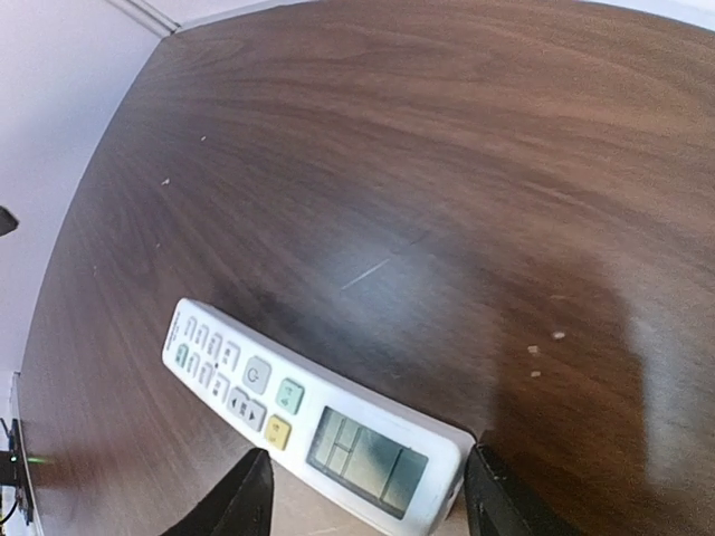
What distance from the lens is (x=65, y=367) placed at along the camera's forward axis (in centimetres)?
30.9

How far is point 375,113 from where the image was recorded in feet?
0.540

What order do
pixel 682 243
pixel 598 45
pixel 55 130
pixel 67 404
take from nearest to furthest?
pixel 682 243
pixel 598 45
pixel 67 404
pixel 55 130

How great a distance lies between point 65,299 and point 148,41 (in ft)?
1.449

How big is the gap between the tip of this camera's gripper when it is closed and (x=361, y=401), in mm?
20

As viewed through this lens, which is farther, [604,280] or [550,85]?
[550,85]

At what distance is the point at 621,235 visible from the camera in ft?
0.319

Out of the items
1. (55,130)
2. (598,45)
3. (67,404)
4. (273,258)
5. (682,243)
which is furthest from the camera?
(55,130)

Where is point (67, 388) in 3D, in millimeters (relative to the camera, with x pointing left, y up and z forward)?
(305, -127, 295)

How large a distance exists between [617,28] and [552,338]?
0.131 m

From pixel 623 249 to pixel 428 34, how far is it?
0.138 m

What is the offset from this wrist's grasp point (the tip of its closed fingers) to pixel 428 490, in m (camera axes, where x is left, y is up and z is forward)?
(-0.016, -0.005, -0.005)

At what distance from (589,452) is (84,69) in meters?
0.728

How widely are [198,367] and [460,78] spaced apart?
0.166 m

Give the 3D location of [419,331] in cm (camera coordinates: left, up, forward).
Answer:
(-1.9, -2.2, 12.5)

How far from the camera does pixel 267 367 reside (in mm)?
126

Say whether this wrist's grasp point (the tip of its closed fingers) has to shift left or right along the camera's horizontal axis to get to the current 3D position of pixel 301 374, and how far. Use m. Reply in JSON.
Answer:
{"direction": "left", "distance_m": 0.022}

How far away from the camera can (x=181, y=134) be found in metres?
0.277

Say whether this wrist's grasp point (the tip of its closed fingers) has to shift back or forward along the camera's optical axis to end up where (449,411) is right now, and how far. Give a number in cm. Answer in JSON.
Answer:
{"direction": "forward", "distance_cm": 1.9}

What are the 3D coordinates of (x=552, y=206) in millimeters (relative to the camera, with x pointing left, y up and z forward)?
(-62, 19, 112)

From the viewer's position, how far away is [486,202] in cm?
12.5

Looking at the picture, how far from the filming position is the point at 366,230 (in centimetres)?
14.8

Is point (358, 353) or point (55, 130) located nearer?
point (358, 353)

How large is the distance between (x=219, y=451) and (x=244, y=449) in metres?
0.019

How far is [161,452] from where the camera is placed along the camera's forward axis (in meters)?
0.182

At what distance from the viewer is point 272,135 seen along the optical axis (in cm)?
20.2
